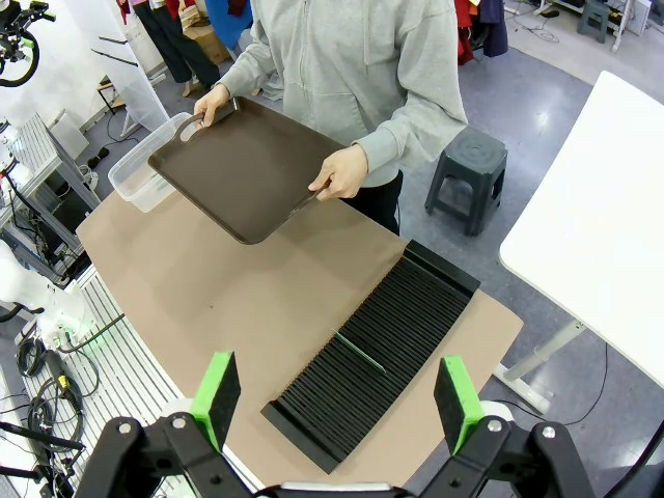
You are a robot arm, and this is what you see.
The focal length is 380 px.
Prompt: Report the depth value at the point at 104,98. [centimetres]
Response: Depth: 273.8 centimetres.

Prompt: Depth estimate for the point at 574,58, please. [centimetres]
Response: Roughly 251.1 centimetres from the viewpoint.

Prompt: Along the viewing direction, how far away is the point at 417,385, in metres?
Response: About 0.672 metres.

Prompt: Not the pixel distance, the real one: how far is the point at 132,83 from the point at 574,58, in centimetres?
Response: That's roughly 362.6 centimetres.

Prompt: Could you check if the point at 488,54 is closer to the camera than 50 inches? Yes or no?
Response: no

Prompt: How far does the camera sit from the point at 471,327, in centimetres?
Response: The point at 471,327 sits about 71.1 centimetres away.

